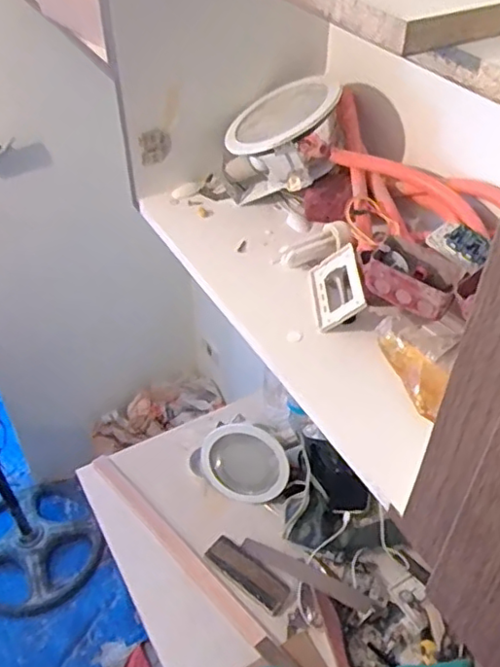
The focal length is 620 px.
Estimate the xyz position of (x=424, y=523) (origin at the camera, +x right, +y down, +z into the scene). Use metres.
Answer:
(0.154, 0.167, 0.534)

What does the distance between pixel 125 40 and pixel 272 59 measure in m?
0.236

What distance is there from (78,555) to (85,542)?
0.052 m

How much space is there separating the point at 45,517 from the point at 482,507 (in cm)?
205.0

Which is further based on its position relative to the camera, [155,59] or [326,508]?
[326,508]

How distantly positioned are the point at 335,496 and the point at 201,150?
67.0cm

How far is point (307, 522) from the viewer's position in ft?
3.838

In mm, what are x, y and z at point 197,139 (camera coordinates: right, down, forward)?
(-80, -300, 964)

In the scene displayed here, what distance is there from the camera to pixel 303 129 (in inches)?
32.65

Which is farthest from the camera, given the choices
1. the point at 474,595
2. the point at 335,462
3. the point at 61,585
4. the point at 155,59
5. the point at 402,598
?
the point at 61,585

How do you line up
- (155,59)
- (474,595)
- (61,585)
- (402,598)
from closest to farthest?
(474,595)
(155,59)
(402,598)
(61,585)

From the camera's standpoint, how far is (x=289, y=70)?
0.962 m

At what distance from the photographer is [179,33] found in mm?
860

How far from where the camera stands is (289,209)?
95.8cm

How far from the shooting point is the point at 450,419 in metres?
0.455

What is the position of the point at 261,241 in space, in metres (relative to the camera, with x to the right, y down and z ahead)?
(0.016, -0.132, 0.892)

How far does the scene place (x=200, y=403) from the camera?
2182 mm

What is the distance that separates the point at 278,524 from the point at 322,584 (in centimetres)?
14.5

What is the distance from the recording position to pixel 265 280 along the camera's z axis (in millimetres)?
853

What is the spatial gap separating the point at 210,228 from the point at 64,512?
1.608m

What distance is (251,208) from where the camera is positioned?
960 mm

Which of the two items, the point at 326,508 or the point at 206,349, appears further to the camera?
the point at 206,349

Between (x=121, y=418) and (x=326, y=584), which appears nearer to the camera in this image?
(x=326, y=584)
